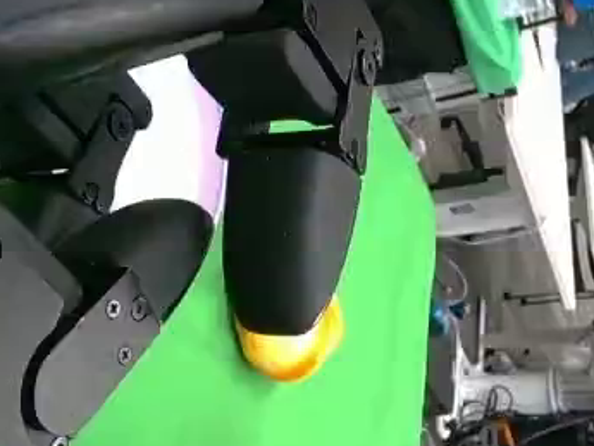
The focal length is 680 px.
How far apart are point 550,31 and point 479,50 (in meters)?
0.872

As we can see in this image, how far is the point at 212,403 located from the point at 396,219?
375 mm

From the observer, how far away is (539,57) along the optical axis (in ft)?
5.275

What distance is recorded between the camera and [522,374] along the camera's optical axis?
265.3cm

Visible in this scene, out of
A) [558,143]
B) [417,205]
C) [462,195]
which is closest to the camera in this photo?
[417,205]

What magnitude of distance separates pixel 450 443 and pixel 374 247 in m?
2.242

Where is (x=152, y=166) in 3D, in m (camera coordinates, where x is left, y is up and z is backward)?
(0.083, 0.033, -0.386)

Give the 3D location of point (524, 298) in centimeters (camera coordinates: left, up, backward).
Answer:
(-140.3, -46.8, -424.8)

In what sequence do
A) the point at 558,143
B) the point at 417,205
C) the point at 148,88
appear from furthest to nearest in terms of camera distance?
the point at 558,143 > the point at 417,205 > the point at 148,88

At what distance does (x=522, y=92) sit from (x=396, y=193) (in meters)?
0.693

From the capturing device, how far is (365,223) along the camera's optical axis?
657 mm

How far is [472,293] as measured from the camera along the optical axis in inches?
133.79

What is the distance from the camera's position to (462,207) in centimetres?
144.7

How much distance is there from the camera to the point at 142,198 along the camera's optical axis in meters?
0.375

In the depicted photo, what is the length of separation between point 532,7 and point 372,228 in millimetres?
570

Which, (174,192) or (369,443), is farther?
(369,443)

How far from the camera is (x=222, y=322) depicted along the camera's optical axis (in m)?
0.431

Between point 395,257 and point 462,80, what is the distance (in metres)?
0.501

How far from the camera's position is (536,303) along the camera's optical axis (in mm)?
4277

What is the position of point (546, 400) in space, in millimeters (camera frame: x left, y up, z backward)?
(-929, -662, -2567)

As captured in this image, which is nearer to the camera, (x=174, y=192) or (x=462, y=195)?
(x=174, y=192)

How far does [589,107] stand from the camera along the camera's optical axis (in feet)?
10.237
